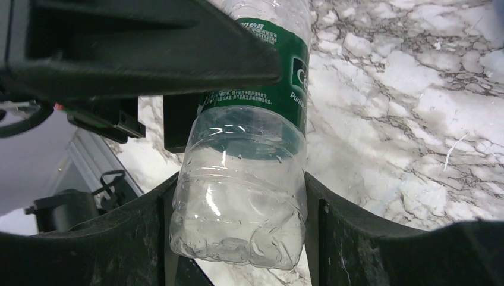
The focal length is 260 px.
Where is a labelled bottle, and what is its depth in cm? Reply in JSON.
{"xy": [236, 224], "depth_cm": 9.5}
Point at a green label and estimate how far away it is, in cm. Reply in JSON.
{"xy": [280, 98], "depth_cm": 12.0}
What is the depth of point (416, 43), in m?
0.286
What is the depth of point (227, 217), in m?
0.095
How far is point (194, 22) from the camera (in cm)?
9.4
